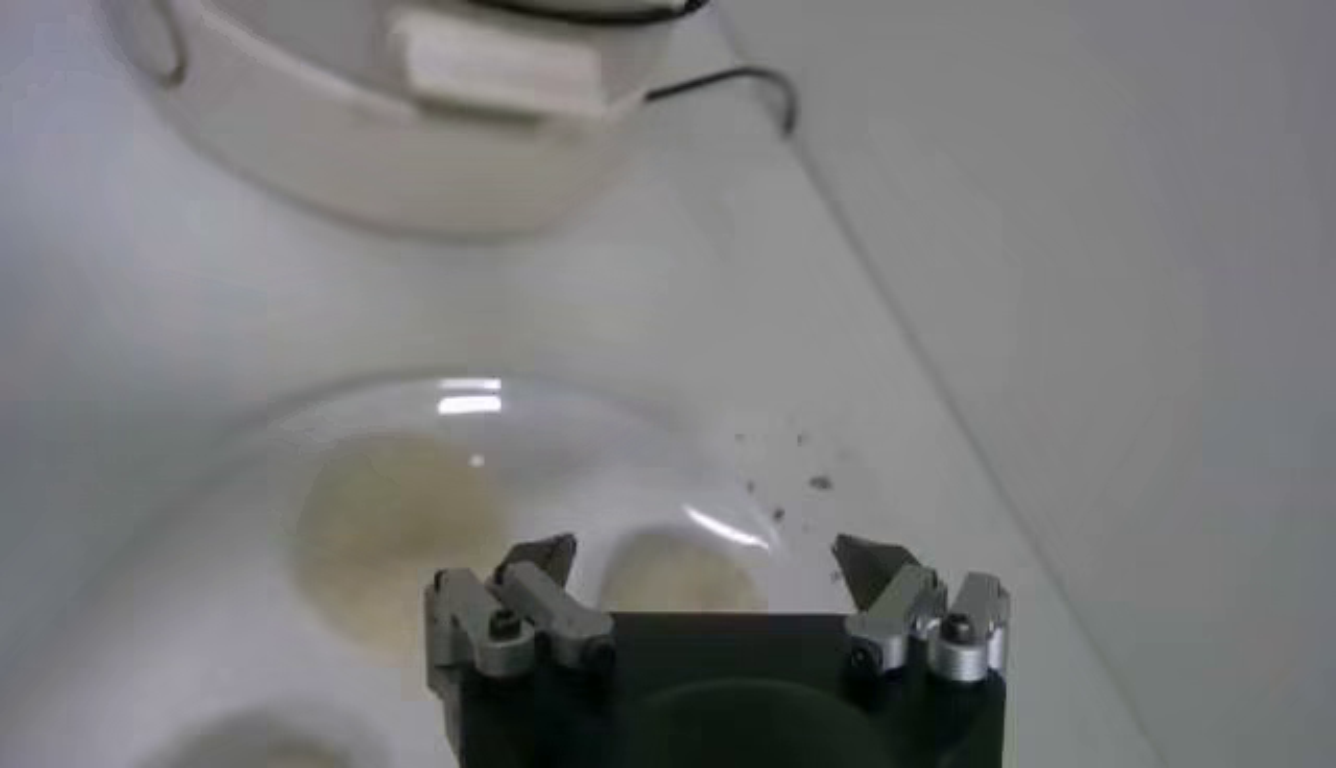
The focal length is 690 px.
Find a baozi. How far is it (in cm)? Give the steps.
Location: (673, 574)
Edge pixels: (606, 569), (744, 569)
Apparent size = 744 - 606 = 138 px
True size ~ 7.0 cm
Distance from the camera = focal length * true size / apparent size = 690 * 7.0 / 138 = 35.0 cm
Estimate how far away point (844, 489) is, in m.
0.423
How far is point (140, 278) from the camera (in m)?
0.305
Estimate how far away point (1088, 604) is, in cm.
44.5
